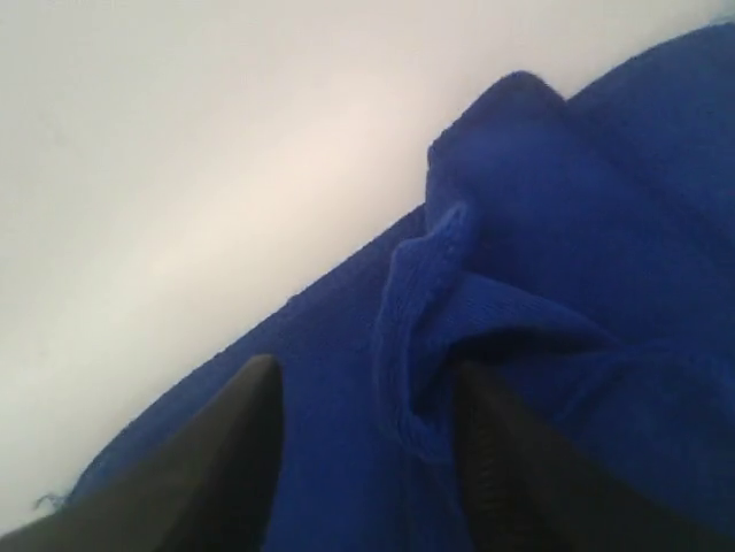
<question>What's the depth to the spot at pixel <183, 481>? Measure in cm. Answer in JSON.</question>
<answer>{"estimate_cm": 7.2}</answer>
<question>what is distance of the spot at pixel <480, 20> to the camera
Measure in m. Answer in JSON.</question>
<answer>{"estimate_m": 0.212}</answer>
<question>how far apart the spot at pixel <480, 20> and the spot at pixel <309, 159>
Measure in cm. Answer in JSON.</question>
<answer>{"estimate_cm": 8.2}</answer>
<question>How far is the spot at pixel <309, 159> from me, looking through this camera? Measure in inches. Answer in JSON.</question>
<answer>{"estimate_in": 8.5}</answer>
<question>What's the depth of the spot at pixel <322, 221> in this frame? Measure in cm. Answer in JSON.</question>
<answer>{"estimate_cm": 21.2}</answer>
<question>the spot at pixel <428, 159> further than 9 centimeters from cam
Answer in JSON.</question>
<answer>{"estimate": true}</answer>
